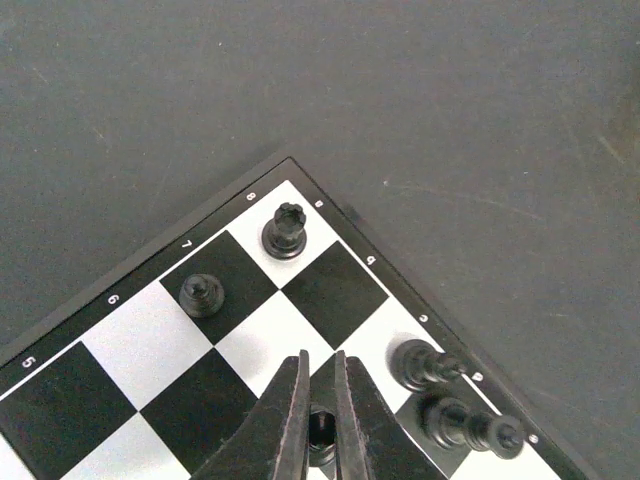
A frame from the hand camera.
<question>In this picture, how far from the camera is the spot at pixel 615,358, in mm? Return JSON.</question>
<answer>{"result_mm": 188}</answer>
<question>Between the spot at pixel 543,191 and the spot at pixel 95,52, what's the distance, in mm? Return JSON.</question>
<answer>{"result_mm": 235}</answer>
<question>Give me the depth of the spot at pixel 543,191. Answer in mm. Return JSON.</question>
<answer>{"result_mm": 208}</answer>
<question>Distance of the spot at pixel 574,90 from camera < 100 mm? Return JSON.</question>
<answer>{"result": false}</answer>
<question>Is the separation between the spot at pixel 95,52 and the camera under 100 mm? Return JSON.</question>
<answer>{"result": false}</answer>
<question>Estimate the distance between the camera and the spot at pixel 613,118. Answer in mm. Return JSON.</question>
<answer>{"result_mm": 234}</answer>
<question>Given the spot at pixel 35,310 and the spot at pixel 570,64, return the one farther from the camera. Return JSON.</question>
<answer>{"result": "spot at pixel 570,64"}</answer>
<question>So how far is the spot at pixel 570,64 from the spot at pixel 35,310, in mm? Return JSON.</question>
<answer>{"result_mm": 311}</answer>
